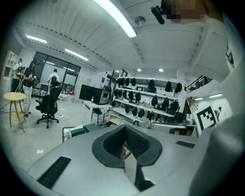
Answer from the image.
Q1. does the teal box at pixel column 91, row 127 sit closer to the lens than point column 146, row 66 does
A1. Yes

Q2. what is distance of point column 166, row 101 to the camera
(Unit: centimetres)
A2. Roughly 113.5 cm.

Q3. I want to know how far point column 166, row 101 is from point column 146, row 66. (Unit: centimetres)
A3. About 183.0 cm.

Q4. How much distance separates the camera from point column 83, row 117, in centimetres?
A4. Depth: 162.8 cm.

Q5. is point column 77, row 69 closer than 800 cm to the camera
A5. Yes

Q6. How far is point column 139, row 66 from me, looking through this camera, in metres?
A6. It's about 2.424 m away.

